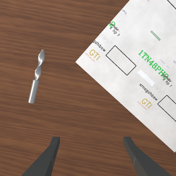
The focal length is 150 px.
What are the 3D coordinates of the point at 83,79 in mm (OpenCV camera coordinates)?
(-6, -13, 227)

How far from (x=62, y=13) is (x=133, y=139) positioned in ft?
0.703

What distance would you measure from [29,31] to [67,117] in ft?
0.454

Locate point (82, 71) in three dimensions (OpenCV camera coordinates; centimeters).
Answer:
(-0.8, -2.4, 22.5)

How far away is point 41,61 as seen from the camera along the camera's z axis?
21.5 centimetres

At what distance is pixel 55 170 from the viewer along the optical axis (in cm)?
25.6

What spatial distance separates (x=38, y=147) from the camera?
0.248 metres

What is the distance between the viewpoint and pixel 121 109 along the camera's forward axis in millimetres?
235

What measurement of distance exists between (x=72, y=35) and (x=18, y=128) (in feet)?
0.550

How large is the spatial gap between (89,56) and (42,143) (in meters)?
0.157

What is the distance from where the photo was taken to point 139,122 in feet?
0.783

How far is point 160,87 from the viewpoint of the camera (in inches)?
8.96

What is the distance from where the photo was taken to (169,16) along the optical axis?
0.210m

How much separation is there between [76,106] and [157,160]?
15.8 centimetres

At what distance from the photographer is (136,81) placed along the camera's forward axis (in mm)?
226

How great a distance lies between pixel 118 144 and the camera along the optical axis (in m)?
0.246

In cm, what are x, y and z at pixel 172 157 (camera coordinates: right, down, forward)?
(13.4, 11.0, 24.9)
